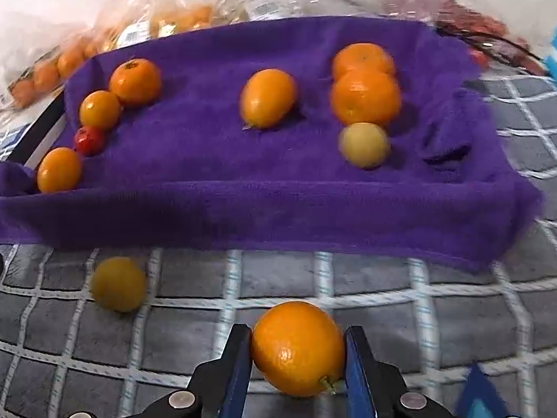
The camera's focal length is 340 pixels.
Prompt: Ignore everything else; how wide is the orange at (295,340) (inches)? A rough figure will do.
Response: 1

Prompt: quick check: the orange at (295,340) or the pale yellow fruit at (363,144) closer to cam?
Response: orange

Prompt: Tell me the distance from the viewpoint to the purple towel at (456,194). Answer in inches. A rough figure will do.
Response: 5

